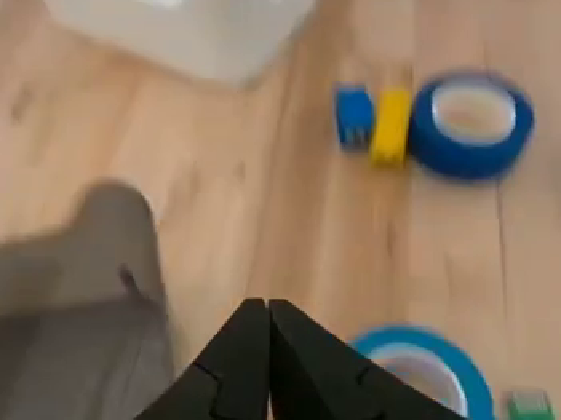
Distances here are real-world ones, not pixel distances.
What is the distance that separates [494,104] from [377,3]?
136 millimetres

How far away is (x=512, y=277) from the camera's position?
26.1 centimetres

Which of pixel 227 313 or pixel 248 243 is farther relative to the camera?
pixel 248 243

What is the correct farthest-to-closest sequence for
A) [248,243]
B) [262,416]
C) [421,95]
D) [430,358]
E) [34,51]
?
[34,51], [421,95], [248,243], [430,358], [262,416]

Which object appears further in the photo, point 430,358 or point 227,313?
point 227,313

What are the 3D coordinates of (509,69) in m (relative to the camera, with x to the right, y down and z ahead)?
(0.142, -0.088, 0.345)

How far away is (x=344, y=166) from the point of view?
0.991ft

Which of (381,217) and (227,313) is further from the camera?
(381,217)

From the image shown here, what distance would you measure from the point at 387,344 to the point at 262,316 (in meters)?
0.14

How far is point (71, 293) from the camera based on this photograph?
0.26 m

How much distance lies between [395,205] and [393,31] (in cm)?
14.7

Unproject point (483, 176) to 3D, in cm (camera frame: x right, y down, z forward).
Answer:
(10.5, -1.7, 28.5)

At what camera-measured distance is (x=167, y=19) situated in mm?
302

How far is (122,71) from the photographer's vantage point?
35.5cm

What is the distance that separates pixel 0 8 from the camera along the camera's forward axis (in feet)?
1.33

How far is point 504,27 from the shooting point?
1.206 ft

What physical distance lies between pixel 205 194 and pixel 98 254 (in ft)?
0.22

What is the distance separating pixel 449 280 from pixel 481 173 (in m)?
0.06

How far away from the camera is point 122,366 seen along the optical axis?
0.23 metres

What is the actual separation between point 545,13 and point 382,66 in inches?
4.78

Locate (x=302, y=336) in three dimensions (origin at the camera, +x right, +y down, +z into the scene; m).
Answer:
(0.003, 0.021, 0.085)

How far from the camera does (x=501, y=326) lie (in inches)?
9.69

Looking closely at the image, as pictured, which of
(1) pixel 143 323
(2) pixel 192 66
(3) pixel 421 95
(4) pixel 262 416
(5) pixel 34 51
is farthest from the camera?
(5) pixel 34 51
